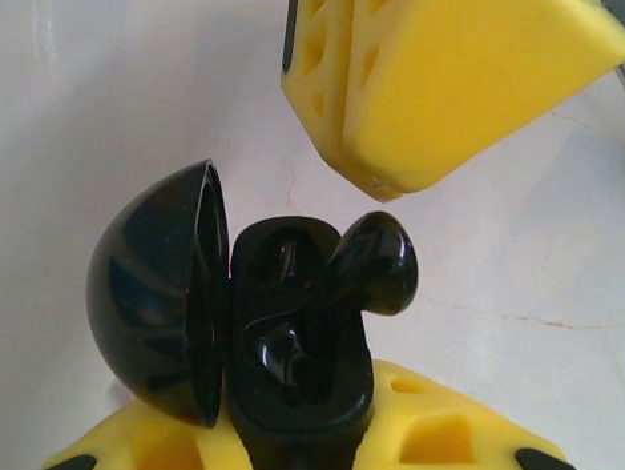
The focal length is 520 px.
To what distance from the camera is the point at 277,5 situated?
455 mm

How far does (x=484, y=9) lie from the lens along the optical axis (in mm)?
67

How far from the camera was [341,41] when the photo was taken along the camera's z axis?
0.090 m

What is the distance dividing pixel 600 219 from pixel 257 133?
228 mm

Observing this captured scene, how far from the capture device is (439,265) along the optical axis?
0.274 meters

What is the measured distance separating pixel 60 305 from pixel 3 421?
47 millimetres

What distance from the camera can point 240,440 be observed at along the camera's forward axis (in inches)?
2.96

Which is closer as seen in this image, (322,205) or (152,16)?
(322,205)

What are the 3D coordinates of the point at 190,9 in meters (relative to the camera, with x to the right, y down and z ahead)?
(-0.099, -0.183, 0.410)

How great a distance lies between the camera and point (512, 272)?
28.4 centimetres

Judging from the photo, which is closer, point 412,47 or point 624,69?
point 412,47

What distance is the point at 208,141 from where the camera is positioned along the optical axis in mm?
297

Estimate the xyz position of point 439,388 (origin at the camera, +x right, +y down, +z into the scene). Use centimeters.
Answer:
(2.0, 2.4, 8.5)

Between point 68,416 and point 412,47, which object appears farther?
point 68,416

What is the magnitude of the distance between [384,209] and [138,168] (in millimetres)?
135

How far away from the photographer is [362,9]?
0.082 m

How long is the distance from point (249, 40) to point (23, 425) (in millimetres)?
314

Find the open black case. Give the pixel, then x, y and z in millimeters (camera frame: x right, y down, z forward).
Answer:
(257, 382), at (-8, 22, 79)

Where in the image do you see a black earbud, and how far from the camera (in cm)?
(374, 266), 7.7 cm
